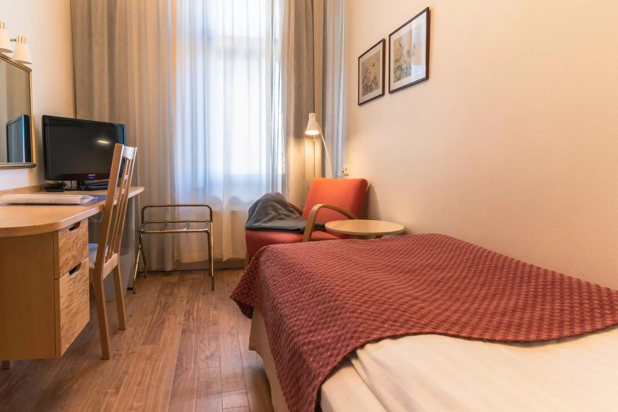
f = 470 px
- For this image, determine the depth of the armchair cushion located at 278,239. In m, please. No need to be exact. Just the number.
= 2.67
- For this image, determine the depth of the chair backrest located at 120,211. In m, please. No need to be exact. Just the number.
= 2.18
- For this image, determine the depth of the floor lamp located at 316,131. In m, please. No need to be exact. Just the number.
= 3.18
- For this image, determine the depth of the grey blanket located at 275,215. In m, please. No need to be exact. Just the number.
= 3.00
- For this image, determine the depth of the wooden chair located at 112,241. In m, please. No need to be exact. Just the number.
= 2.20
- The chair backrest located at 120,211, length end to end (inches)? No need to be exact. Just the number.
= 22
